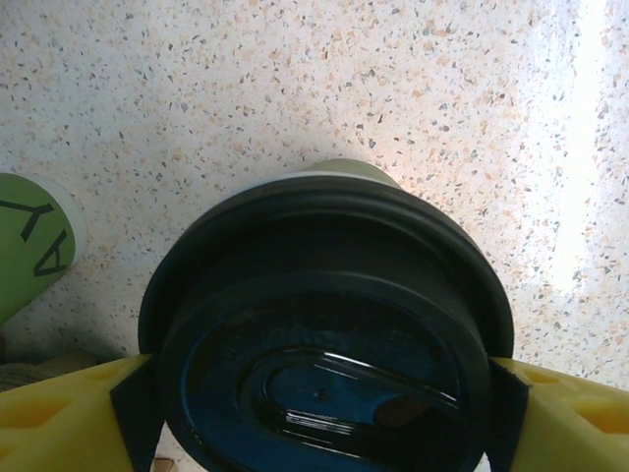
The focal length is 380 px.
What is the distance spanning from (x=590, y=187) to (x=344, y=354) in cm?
16.6

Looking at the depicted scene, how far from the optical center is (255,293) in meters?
0.07

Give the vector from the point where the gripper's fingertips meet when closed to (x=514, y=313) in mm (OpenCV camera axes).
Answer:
(107, 8, 112)

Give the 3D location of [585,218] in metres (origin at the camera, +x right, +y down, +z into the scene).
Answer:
(0.131, -0.008, 0.184)

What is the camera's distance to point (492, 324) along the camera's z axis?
8.7 centimetres

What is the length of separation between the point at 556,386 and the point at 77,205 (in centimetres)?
23.6

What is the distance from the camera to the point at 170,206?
0.21 metres

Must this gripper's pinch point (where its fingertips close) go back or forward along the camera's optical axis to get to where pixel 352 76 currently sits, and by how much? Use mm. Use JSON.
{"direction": "forward", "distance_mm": 83}

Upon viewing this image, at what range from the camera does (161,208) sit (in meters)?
0.21

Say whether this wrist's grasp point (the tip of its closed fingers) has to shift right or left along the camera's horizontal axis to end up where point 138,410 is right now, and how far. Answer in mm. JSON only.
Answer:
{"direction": "left", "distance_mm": 39}

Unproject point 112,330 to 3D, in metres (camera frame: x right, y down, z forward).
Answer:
(-0.130, 0.061, 0.245)

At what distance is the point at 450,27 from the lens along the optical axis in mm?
164

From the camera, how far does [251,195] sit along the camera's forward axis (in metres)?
0.09

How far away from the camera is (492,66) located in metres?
0.17

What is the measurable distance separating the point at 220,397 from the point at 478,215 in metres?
0.15

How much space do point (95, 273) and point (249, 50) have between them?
160mm

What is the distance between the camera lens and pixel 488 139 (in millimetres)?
177

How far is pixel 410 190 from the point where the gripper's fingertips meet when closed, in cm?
12.2

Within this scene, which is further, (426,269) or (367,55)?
(367,55)

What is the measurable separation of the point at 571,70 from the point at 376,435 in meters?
0.17

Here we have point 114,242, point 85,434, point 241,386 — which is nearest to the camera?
point 85,434

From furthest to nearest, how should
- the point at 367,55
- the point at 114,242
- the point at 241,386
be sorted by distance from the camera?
the point at 114,242 → the point at 367,55 → the point at 241,386

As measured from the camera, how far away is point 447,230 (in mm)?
80

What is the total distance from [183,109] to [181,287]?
0.431 ft

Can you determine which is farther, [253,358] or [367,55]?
[367,55]

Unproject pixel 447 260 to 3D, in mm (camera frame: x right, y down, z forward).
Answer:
(29, 5, 83)

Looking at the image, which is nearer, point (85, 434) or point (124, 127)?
point (85, 434)
